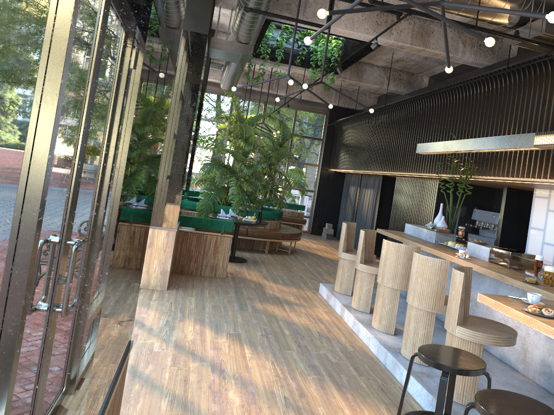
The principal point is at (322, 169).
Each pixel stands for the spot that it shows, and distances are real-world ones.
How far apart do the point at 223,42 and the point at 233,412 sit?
5265mm

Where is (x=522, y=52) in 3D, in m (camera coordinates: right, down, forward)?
(3.28, -1.91, 7.88)

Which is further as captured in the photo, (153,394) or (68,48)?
(153,394)

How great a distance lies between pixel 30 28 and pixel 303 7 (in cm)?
631

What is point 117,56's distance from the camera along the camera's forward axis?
1243 millimetres

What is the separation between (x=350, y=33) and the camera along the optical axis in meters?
7.39

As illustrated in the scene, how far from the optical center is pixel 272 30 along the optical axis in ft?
31.1

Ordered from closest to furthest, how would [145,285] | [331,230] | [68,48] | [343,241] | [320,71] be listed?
[68,48], [145,285], [343,241], [320,71], [331,230]

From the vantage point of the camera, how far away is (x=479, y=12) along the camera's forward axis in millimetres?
4782

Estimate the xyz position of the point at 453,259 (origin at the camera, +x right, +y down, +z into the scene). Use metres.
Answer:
(1.42, 0.98, 5.24)

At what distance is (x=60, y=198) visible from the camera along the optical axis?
1.21 m

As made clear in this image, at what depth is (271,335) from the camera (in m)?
4.95

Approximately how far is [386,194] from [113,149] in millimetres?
10960

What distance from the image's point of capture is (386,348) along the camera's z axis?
462 centimetres

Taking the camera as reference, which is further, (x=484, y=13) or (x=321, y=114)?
(x=321, y=114)

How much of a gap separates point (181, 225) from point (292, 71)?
192 inches

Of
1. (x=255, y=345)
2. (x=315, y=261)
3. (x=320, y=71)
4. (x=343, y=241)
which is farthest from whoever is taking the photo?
(x=320, y=71)

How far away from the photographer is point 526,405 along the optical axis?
238 cm

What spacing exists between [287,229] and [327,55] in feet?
12.8

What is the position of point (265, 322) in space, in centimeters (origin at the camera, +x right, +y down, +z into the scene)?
(-63, 171, 535)

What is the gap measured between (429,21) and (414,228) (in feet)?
10.8

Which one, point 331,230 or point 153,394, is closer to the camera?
point 153,394

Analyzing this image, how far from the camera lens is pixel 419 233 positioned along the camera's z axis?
7.00m
